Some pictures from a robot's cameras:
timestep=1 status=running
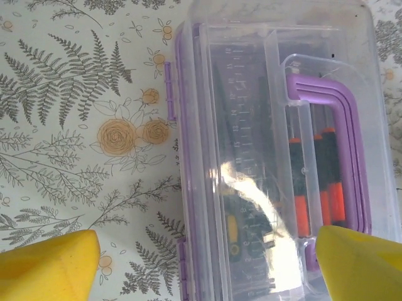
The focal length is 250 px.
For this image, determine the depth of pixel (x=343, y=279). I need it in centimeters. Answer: 7.7 centimeters.
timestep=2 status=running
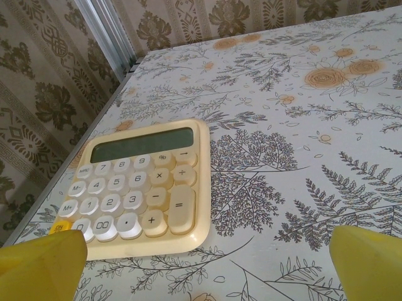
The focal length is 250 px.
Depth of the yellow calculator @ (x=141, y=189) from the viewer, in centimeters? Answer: 18.8 centimeters.
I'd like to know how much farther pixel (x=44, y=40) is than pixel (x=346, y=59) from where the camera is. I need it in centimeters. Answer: 6.2 centimeters.
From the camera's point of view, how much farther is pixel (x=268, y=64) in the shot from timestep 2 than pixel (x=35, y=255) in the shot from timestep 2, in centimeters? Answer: 24.0 centimeters.
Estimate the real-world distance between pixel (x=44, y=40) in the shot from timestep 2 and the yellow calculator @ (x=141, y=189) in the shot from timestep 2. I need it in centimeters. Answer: 29.6 centimeters.
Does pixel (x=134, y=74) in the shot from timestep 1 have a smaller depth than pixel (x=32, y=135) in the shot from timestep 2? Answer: Yes.
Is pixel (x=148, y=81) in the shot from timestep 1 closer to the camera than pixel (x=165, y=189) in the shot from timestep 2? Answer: No.
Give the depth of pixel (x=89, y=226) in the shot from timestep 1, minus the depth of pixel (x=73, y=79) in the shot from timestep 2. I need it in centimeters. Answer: -13.5 centimeters.
